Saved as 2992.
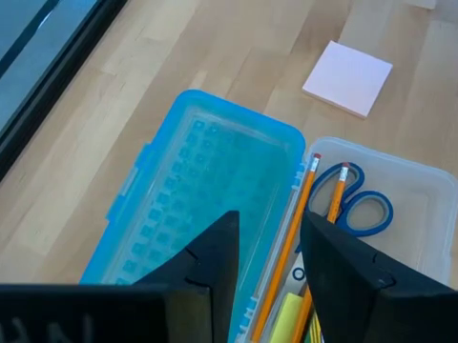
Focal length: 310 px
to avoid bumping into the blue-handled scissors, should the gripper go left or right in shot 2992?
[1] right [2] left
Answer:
2
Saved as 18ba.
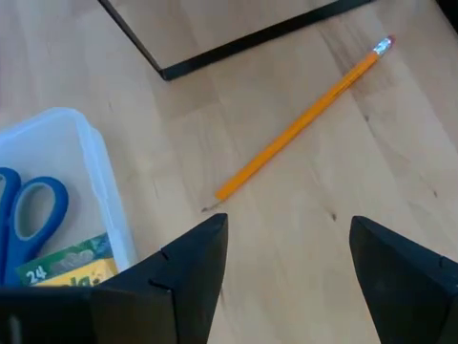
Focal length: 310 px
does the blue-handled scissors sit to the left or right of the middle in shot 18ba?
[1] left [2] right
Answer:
1
